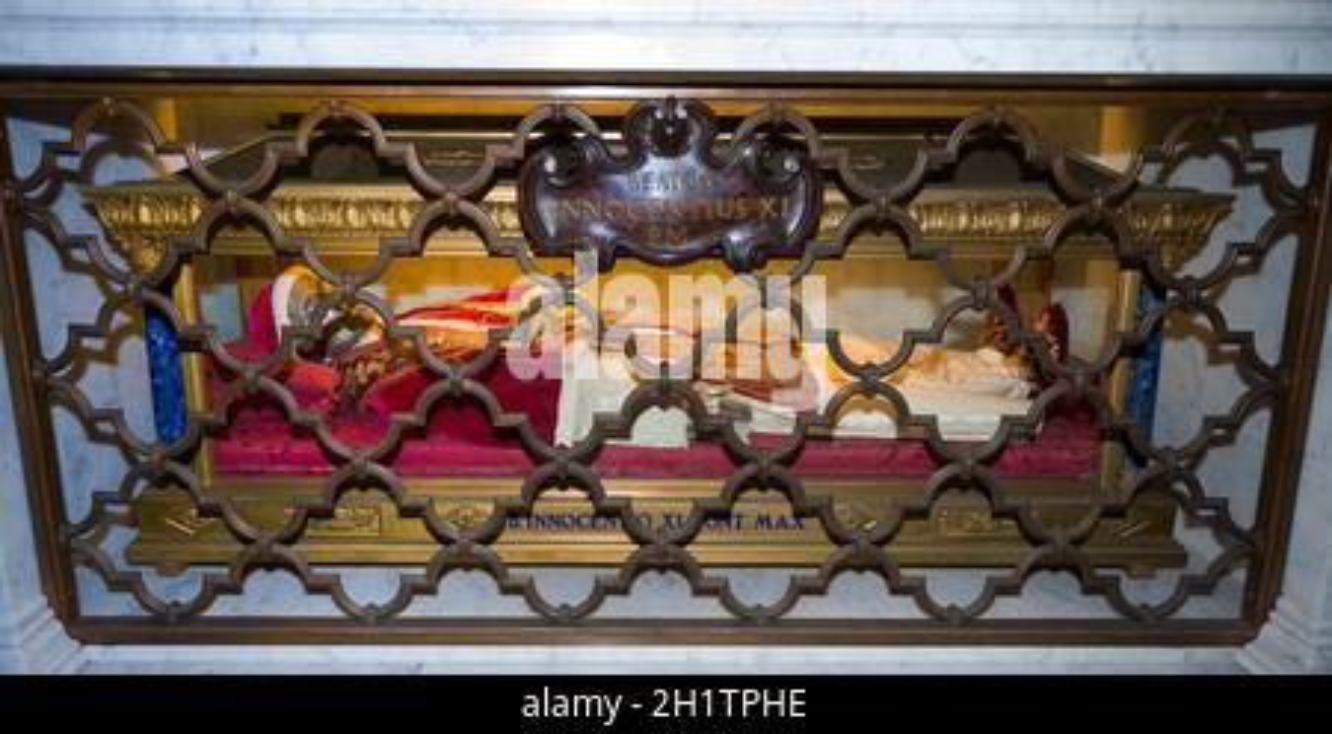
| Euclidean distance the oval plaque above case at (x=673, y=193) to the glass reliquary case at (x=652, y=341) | 0.57 m |
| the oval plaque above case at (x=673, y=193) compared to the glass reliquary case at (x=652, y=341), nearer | the oval plaque above case |
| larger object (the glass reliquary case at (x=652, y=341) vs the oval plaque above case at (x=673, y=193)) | the glass reliquary case |
